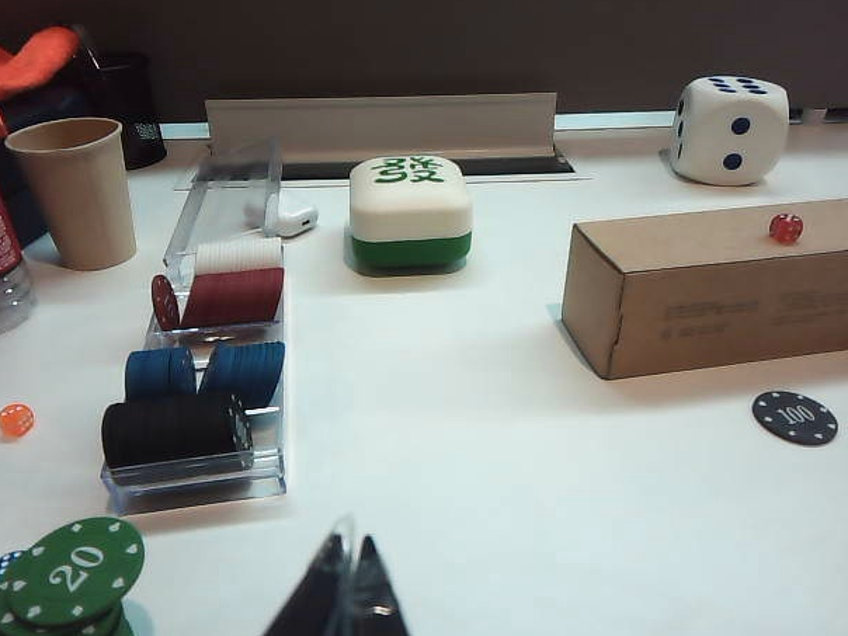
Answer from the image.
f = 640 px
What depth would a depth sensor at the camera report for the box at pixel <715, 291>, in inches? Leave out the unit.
13.2

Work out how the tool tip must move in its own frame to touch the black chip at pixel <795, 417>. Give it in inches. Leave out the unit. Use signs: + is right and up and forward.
(+8.0, -5.0, +7.6)

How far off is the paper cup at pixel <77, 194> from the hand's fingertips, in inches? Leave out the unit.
16.5

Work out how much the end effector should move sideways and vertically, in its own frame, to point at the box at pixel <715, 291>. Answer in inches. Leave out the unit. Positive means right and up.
(+6.6, -3.0)

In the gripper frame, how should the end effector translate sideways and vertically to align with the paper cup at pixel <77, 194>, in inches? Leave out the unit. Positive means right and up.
(-8.7, -2.6)

